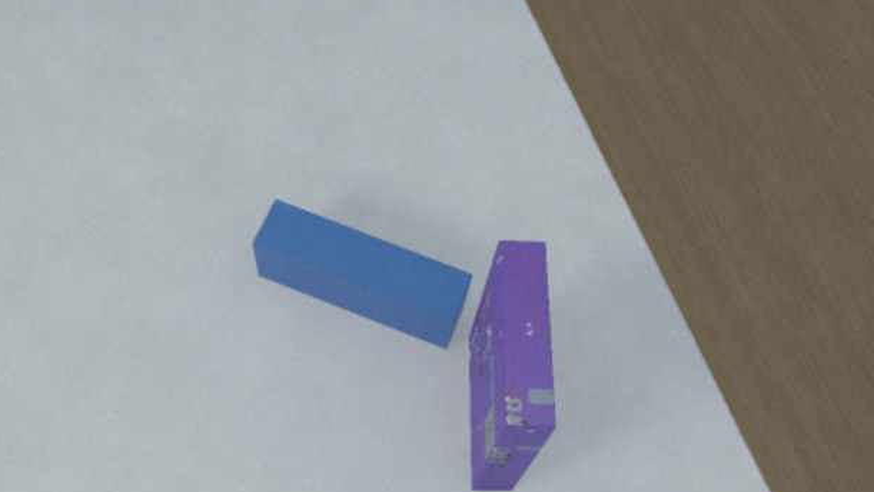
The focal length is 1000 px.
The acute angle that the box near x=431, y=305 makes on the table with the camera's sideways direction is 21 degrees.
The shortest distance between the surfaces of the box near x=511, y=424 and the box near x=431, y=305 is 1.0 cm.
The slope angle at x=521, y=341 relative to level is 0 degrees.
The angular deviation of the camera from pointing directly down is 26 degrees.
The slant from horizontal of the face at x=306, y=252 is 0 degrees.
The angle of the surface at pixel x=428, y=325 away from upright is 0 degrees.
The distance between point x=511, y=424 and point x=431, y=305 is 14.2 cm.
